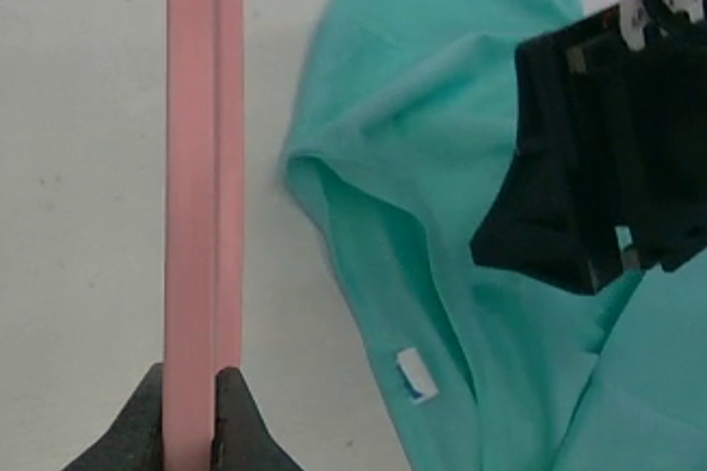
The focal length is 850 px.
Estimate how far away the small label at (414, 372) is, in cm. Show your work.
Real size ≈ 2.7 cm
Endpoints: (403, 350), (427, 398)
Size in pixels = √((427 - 403)² + (398 - 350)²) = 54 px
Distance = focal length · real size / size in pixels = 850 · 2.7 / 54 = 42.5 cm
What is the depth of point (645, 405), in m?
0.419
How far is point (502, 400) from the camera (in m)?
0.420
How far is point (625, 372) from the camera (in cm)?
42.5
